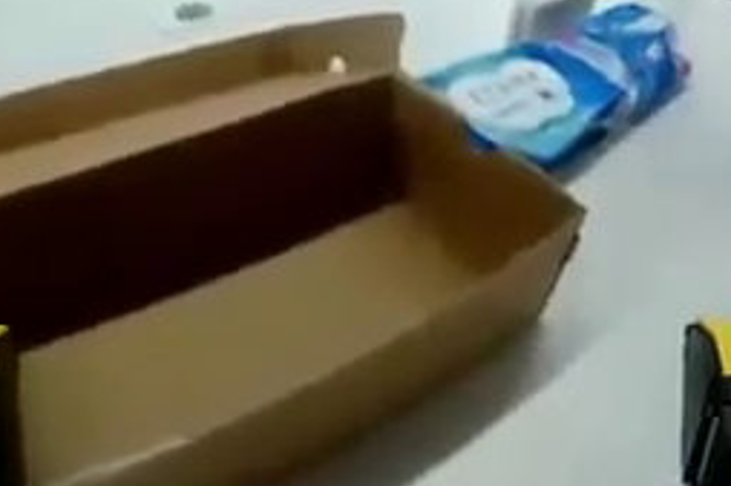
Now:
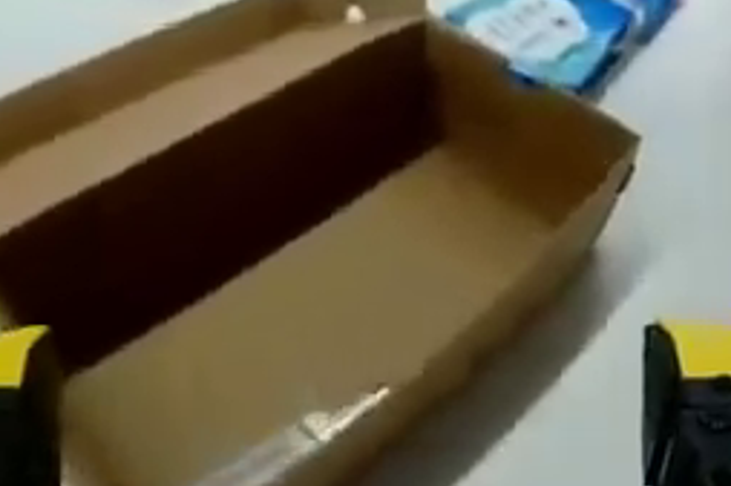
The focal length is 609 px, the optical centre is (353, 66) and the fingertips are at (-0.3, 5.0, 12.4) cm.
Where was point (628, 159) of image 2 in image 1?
[571, 229]
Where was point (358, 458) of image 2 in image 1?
[250, 468]
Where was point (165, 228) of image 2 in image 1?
[116, 235]
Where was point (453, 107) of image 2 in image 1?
[415, 163]
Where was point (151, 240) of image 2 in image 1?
[102, 243]
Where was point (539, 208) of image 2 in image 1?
[476, 265]
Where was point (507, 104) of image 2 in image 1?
[461, 164]
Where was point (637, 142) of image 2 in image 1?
[582, 214]
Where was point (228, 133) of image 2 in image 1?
[188, 157]
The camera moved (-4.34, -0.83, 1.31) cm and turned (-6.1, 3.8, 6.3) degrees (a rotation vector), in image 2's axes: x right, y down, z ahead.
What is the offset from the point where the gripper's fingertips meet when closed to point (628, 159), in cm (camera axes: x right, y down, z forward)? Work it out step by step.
In image 1: (571, 229)
Lens distortion: too large to triangulate
Estimated depth ≈ 28.2 cm
Right of the camera ≈ 13.9 cm
Down from the camera ≈ 4.7 cm
Offset = (right, down, depth) - fingertips = (13.9, 4.7, 28.2) - (-0.3, 5.0, 12.4) = (14.2, -0.3, 15.8) cm
Between the fingers? no
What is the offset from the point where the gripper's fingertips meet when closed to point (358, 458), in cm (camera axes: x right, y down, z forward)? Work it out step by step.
In image 1: (250, 468)
Lens distortion: too large to triangulate
Estimated depth ≈ 21.1 cm
Right of the camera ≈ 0.2 cm
Down from the camera ≈ 16.0 cm
Offset = (right, down, depth) - fingertips = (0.2, 16.0, 21.1) - (-0.3, 5.0, 12.4) = (0.5, 11.0, 8.7) cm
Between the fingers? no
